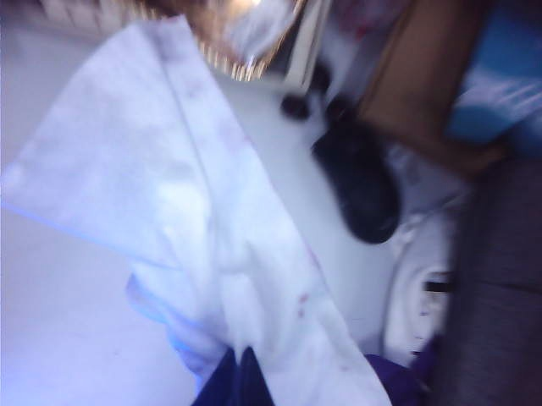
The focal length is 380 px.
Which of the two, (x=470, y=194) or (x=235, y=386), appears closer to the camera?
(x=235, y=386)

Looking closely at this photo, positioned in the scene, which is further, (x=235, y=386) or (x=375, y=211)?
(x=375, y=211)

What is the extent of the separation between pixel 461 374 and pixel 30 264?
1.262ft

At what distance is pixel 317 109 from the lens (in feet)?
1.33

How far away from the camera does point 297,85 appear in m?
0.37

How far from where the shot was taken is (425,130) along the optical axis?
1.266 ft

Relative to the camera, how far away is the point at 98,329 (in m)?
0.36

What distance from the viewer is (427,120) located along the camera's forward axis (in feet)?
1.27

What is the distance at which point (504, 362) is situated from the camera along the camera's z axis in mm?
281

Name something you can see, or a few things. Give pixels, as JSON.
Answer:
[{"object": "wipes", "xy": [186, 211]}]

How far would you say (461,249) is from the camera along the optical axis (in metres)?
0.33

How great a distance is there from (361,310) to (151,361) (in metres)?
0.21

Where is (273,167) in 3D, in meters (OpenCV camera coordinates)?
(-0.002, -0.035, 0.399)

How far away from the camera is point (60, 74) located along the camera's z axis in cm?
38.1

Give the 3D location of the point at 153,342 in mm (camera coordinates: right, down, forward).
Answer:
(-116, 134, 366)

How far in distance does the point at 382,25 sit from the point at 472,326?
295 mm

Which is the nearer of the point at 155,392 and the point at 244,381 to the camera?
the point at 244,381

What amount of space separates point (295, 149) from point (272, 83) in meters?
0.07
